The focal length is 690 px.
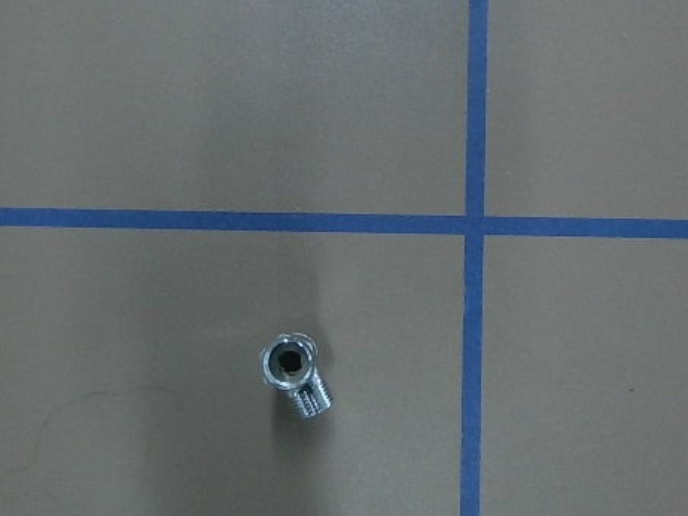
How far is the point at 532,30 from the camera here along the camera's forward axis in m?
0.362

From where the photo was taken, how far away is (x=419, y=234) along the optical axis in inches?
14.26

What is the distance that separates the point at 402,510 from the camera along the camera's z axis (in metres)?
0.362

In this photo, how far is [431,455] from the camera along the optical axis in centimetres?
36.2

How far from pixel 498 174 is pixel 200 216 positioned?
0.522 ft

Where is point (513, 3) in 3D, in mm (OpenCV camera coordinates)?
(90, -136, 362)

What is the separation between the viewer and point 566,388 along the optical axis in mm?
361

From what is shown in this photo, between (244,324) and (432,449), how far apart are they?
11.7cm

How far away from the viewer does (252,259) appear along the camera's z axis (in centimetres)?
36.4

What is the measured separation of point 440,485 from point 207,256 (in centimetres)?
16.9

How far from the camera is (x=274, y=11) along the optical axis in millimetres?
364

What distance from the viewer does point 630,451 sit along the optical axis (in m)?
0.360

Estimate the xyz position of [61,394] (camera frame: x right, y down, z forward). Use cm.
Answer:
(-14.9, 7.2, 36.4)

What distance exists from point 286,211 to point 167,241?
0.066 metres

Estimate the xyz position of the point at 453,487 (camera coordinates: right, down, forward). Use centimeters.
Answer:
(5.6, 11.8, 36.2)

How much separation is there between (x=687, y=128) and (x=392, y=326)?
0.610 feet

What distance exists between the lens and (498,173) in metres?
0.362
